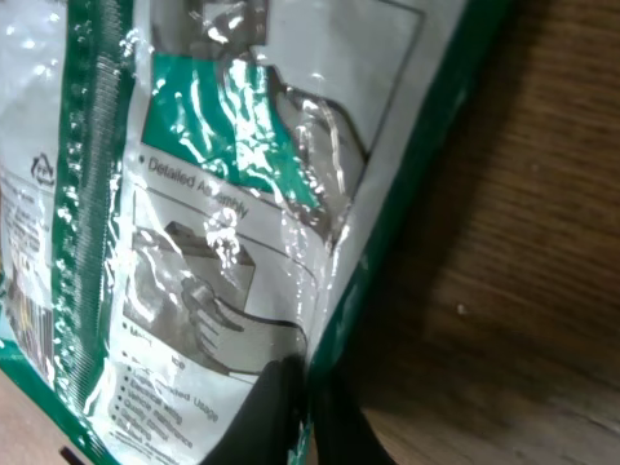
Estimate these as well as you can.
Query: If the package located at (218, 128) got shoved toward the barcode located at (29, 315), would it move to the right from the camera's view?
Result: no
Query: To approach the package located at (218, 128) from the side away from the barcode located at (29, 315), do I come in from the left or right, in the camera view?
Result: right
